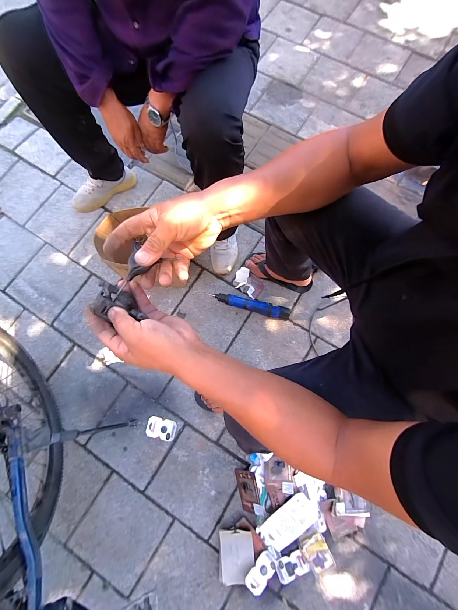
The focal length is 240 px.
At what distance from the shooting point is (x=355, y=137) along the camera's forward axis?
0.33 meters

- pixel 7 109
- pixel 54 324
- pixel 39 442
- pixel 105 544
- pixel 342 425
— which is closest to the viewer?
pixel 342 425

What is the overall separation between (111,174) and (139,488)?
113.1cm

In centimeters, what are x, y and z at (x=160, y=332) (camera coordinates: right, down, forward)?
(-8.6, 3.4, 30.4)

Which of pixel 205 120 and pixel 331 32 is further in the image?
pixel 331 32

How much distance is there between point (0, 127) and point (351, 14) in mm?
1853

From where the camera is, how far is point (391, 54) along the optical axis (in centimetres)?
119.8

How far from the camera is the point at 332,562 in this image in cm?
70.7

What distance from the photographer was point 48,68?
60.0cm

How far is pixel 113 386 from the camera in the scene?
33.86 inches

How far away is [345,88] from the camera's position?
44.93 inches

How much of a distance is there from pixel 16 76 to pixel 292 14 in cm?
146.9

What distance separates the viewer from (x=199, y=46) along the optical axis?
0.50m

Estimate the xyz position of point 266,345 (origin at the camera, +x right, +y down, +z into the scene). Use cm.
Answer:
(13.5, 14.9, 88.6)

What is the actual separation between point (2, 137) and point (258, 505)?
179.8 centimetres

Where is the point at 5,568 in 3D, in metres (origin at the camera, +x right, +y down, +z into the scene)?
(-0.431, 0.510, 0.468)

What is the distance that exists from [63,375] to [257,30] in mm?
1206

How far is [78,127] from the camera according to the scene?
0.75m

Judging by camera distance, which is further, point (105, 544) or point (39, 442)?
point (105, 544)

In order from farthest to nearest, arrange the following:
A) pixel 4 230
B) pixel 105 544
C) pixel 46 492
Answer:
pixel 4 230
pixel 105 544
pixel 46 492

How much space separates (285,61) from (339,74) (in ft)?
0.89

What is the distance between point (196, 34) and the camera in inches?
19.26
